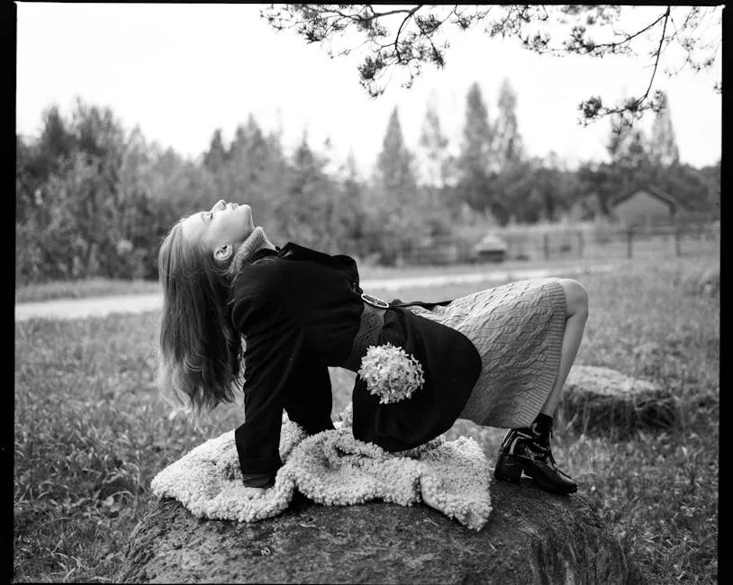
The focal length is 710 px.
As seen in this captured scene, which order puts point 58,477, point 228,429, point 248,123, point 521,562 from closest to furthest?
point 521,562 → point 58,477 → point 228,429 → point 248,123

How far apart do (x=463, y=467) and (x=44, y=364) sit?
4.63m

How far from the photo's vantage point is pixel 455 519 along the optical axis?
2080 mm

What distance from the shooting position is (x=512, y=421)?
2.36 m

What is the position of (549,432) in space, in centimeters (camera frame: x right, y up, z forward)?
(62, -47, 239)

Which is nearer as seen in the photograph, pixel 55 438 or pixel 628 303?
pixel 55 438

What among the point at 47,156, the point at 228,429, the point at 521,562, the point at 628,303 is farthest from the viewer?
the point at 47,156

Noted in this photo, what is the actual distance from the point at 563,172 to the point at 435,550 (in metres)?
23.6

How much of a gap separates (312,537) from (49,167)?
43.5ft

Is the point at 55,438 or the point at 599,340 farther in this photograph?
the point at 599,340

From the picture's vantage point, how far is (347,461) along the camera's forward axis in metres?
2.27

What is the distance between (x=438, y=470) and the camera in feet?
7.61

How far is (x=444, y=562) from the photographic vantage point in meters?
1.91

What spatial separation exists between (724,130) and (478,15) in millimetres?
1011

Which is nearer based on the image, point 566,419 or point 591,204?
point 566,419

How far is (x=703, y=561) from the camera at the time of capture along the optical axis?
3.14 meters

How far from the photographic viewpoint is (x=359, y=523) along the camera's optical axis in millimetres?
2008

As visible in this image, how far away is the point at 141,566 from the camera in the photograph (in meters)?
1.97

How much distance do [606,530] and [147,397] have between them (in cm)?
356

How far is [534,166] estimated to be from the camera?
25.1m

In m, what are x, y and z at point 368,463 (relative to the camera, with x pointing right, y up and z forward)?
(0.01, -0.54, 2.24)

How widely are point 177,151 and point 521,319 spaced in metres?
14.4

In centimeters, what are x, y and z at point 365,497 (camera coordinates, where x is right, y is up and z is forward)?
(0, -60, 209)
